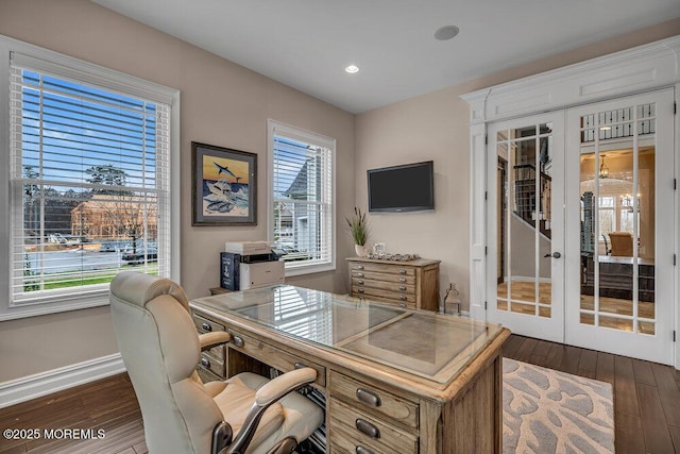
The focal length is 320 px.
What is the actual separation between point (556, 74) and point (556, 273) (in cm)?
211

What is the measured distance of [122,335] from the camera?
43.9 inches

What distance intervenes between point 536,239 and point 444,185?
50.0 inches

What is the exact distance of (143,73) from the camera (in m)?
2.92

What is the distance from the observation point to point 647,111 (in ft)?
9.88

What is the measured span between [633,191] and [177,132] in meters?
4.45

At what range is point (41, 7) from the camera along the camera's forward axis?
7.86ft

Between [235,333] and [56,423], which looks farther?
[56,423]

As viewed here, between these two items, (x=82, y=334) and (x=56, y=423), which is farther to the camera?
(x=82, y=334)

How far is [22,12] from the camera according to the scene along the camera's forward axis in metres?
2.32

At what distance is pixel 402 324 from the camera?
63.2 inches

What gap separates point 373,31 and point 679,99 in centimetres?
280

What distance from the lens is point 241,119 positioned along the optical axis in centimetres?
369

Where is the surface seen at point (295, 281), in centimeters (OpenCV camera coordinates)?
(-60, 73, 432)

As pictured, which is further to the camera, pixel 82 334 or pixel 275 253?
pixel 275 253

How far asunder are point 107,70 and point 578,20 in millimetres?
4159

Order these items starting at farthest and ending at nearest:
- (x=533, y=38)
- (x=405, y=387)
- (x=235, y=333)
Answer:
(x=533, y=38) > (x=235, y=333) > (x=405, y=387)

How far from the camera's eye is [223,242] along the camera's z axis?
11.6ft

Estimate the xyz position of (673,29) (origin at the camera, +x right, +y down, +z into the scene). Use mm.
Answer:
(3018, -1790, 2895)

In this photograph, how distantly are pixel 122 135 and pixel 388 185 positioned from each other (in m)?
3.25

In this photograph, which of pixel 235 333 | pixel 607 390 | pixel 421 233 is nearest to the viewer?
pixel 235 333

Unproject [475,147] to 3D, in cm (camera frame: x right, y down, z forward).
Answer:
(167, -98, 395)

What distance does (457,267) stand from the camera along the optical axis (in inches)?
164
